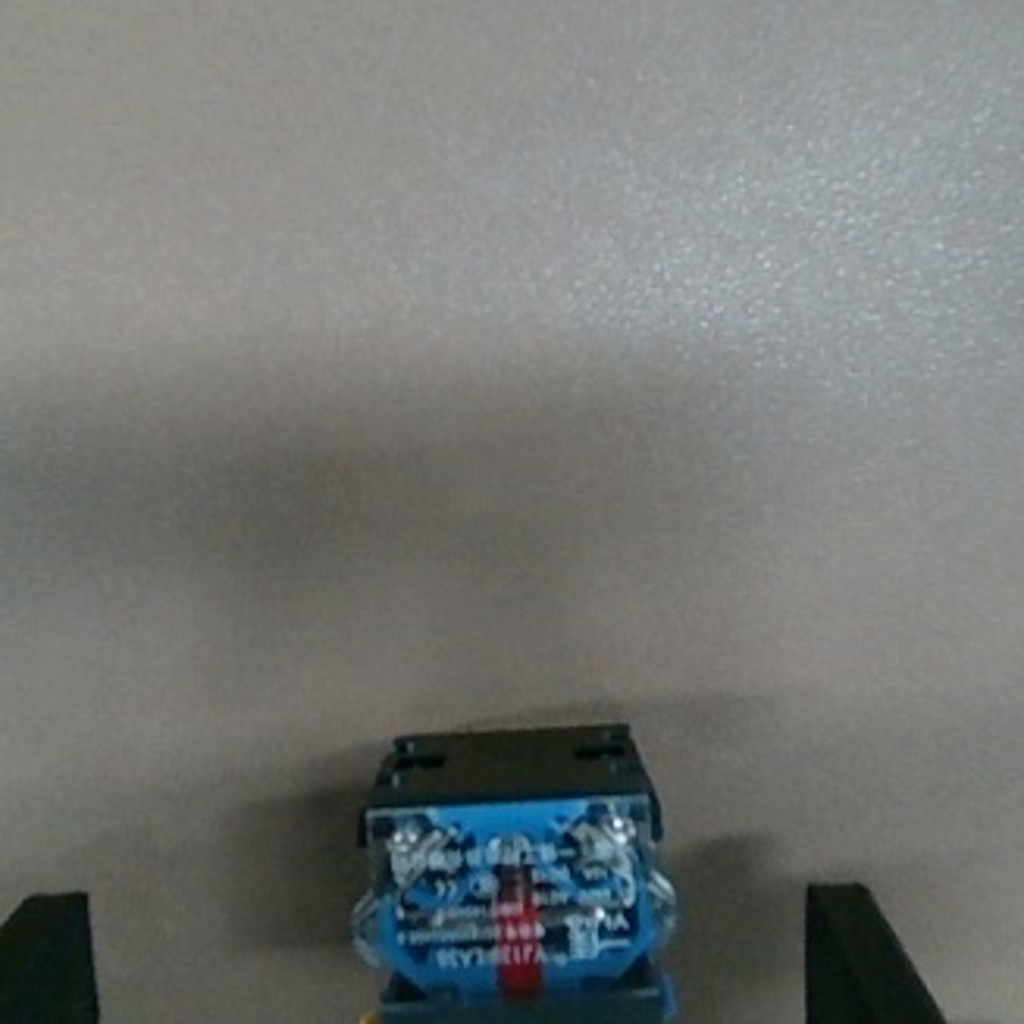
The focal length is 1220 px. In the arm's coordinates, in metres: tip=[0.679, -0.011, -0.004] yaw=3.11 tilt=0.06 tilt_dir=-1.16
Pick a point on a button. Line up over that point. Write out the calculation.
Button: pixel (508, 919)
Spot straight below the gripper: (450, 909)
Gap right in the image ≈ 0.009 m
Gap up in the image ≈ 0.009 m
Image right, in the arm's axes = (cos(yaw), sin(yaw)) = (cos(3.11), sin(3.11)) = (-1.000, 0.032)
Image up, in the arm's axes = (-sin(yaw), cos(yaw)) = (-0.032, -1.000)
Move = gap right · image right + gap up · image up = 0.009 · (-1.000, 0.032) + 0.009 · (-0.032, -1.000) = (-0.009, -0.009) m
New position = tip + move = (0.679, -0.011) + (-0.009, -0.009) = (0.670, -0.020) m
Distance to move = √((-0.009)² + (-0.009)²) = 0.013 m
Lined up before the move (within 0.02 m)? 0.013 < 0.02, so yes
